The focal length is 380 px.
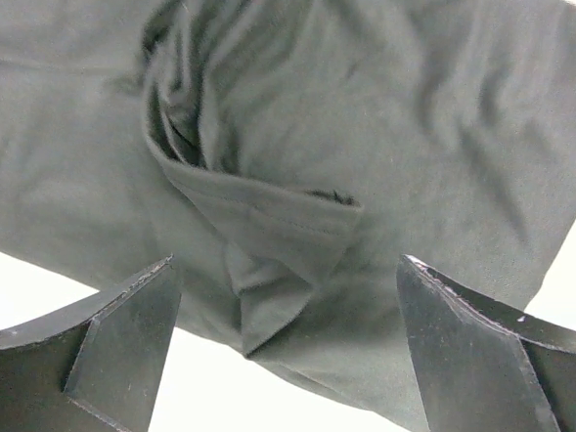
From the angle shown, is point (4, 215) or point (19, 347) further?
point (4, 215)

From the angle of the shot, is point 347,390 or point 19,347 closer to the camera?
point 19,347

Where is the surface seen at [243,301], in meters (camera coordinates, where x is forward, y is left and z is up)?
(0.183, 0.021, -0.041)

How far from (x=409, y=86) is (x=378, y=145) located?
0.029 metres

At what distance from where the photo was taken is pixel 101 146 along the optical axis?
0.593 feet

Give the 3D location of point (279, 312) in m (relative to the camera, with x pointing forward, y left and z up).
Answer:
(0.174, 0.004, -0.044)

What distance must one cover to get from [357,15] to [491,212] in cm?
10.3

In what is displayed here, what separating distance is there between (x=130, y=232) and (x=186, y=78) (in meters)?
0.081

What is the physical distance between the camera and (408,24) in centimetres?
16.3

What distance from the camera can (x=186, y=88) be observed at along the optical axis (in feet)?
0.502

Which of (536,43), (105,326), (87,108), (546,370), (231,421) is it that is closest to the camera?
(546,370)

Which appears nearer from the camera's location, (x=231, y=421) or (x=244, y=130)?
(x=244, y=130)

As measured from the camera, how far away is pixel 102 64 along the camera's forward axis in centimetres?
17.3

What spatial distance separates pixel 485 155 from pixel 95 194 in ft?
0.594

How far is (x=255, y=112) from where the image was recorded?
0.174 metres

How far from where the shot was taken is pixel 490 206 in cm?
16.3

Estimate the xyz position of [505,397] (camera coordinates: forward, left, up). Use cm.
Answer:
(7.4, -4.2, -3.5)

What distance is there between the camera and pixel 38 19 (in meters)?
0.176

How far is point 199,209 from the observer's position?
0.582ft

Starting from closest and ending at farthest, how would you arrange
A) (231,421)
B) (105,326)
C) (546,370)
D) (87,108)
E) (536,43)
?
(546,370) < (105,326) < (536,43) < (87,108) < (231,421)

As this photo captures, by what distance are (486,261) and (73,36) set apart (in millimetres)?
212

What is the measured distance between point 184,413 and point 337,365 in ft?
0.342

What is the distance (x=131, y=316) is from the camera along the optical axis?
103 millimetres
